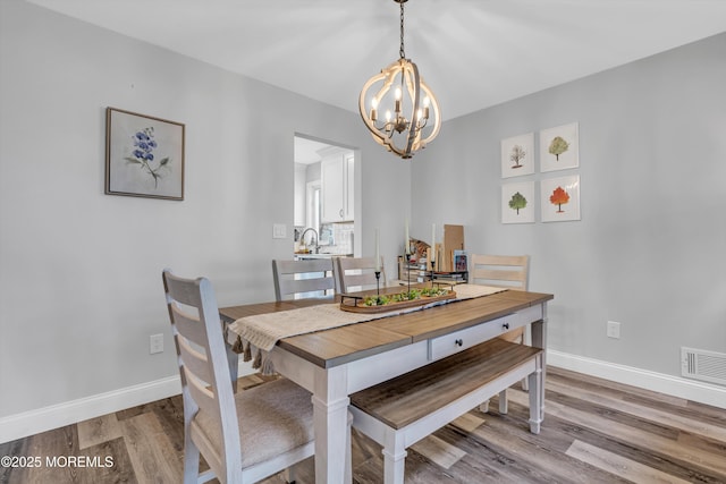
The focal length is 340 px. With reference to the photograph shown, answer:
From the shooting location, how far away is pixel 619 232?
257 centimetres

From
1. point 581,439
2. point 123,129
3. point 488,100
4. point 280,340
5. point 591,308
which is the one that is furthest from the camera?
point 488,100

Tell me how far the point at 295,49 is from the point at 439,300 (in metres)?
1.97

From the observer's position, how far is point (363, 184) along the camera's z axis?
11.9 ft

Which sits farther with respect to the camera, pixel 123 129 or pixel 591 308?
pixel 591 308

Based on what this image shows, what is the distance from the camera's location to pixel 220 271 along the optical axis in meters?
2.57

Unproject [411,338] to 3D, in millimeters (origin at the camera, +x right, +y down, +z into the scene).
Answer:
(162, 323, 1128)

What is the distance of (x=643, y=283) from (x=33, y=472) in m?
3.77

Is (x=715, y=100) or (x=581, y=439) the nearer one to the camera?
(x=581, y=439)

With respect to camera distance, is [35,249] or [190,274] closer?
[35,249]

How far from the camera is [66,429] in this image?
191 cm

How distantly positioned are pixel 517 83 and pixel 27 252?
361 centimetres

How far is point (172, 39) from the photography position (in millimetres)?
2227

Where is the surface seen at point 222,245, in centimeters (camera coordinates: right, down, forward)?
(-107, 3, 258)

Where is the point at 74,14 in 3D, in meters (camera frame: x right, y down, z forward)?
(-1.70, -1.34, 1.98)

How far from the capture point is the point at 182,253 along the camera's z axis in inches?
94.2

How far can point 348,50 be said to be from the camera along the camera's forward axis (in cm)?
238

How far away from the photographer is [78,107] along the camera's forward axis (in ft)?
6.60

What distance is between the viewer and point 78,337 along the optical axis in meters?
2.00

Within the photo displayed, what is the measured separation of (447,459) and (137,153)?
255cm

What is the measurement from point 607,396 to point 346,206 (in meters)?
3.14

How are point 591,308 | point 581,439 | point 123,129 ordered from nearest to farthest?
point 581,439
point 123,129
point 591,308

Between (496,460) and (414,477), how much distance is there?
0.43 meters
